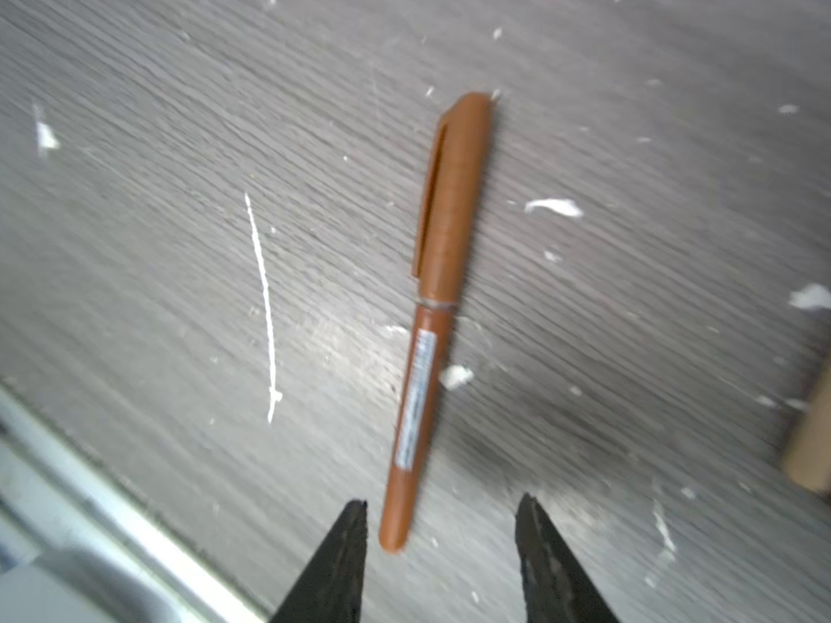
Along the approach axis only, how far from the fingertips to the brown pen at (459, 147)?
Around 5.8 centimetres forward.
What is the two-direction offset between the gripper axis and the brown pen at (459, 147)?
The offset is 0.5 centimetres right and 7.3 centimetres up.
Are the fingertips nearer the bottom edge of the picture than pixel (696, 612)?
No.
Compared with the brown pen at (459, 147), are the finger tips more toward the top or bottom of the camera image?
The finger tips are closer to the bottom edge than the brown pen at (459, 147).
